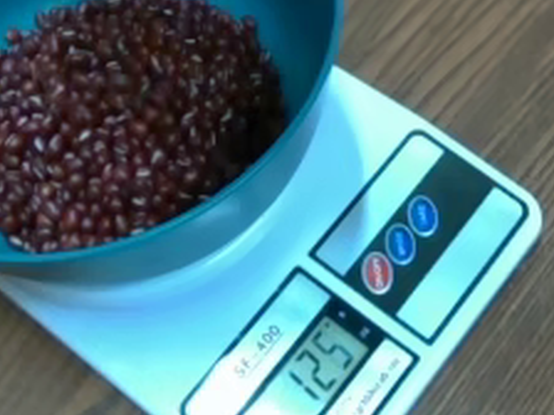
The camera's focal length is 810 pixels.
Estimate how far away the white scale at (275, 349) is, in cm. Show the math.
Real size ≈ 15.0 cm
Edge pixels: (146, 408), (396, 105)
Size in the image = √((396 - 146)² + (408 - 105)²) = 393 px
Distance = focal length × real size / size in the image = 810 × 15.0 / 393 = 30.9 cm
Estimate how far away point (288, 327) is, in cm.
28.8
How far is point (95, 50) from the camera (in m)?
0.29
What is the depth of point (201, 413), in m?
0.28
